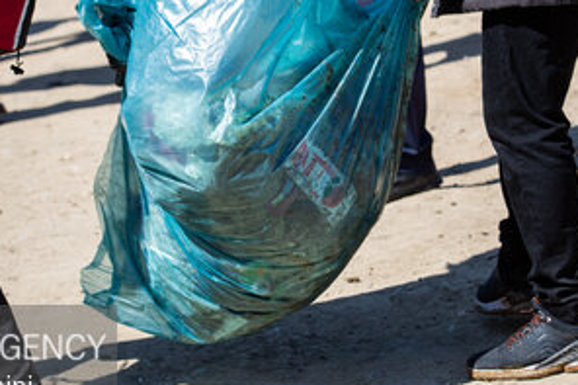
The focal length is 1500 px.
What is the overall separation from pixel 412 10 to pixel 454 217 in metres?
1.26

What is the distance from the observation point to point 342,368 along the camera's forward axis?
3.63 m

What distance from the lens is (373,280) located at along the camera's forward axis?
13.6ft

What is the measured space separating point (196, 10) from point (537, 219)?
88 centimetres

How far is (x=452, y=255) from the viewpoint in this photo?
13.9 feet

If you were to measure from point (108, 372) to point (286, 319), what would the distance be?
511 mm

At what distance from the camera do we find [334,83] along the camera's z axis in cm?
327

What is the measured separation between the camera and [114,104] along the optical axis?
6466 mm

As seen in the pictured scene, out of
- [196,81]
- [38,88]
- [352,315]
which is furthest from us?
[38,88]

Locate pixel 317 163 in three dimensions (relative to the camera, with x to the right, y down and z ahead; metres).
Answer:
(0.06, -0.06, 3.24)

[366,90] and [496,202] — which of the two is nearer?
[366,90]

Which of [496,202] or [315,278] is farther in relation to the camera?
[496,202]

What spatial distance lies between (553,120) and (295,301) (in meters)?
0.71

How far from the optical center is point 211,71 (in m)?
3.08

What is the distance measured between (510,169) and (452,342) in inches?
22.3

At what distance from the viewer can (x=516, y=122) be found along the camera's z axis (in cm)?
327

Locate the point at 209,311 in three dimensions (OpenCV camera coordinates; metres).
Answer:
(-0.18, 0.27, 3.36)

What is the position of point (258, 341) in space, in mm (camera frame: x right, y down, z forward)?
(-77, 379, 3850)

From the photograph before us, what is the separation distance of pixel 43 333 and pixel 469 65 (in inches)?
112

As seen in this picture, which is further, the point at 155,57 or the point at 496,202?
the point at 496,202

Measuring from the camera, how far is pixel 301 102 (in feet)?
10.5

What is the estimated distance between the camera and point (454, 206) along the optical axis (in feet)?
15.3

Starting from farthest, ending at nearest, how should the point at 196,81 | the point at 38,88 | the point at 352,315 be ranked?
the point at 38,88 > the point at 352,315 > the point at 196,81
